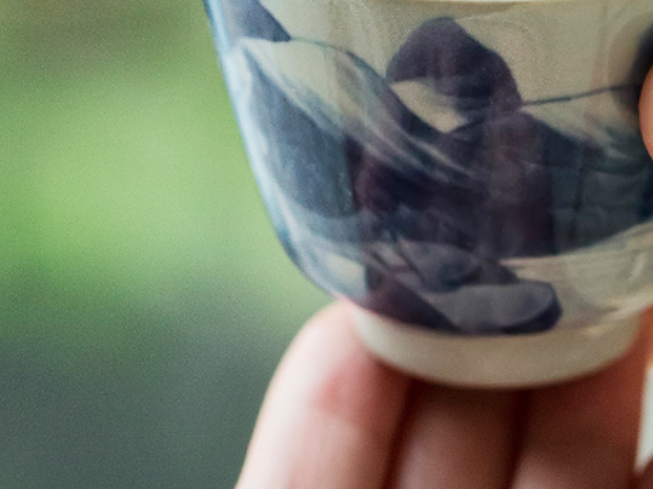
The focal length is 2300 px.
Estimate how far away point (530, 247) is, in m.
0.26
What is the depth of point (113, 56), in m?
0.37
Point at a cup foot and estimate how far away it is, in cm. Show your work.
Location: (495, 351)
Edges: (367, 347), (624, 351)
Span in pixels = √((624 − 367)² + (351 − 347)²) = 257 px
Actual span ≈ 3.2 cm
Depth = focal length × actual span ÷ span in pixels = 2300 × 3.2 ÷ 257 = 28.6 cm
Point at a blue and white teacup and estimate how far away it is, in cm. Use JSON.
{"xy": [487, 85], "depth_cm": 24.0}
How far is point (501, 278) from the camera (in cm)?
25.8
